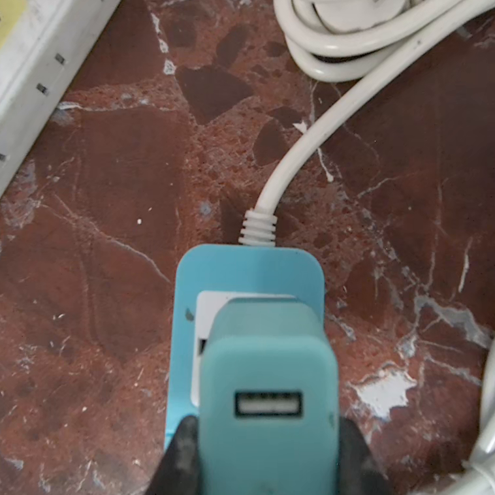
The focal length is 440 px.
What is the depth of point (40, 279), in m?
0.18
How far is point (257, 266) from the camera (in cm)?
14.5
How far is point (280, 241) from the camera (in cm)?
17.6
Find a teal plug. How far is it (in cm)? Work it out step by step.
Pixel: (267, 366)
Opposite edges: (198, 436), (338, 436)
Apparent size = 338 - 198 = 140 px
True size ≈ 2.5 cm
Distance = focal length · true size / apparent size = 440 · 2.5 / 140 = 7.9 cm
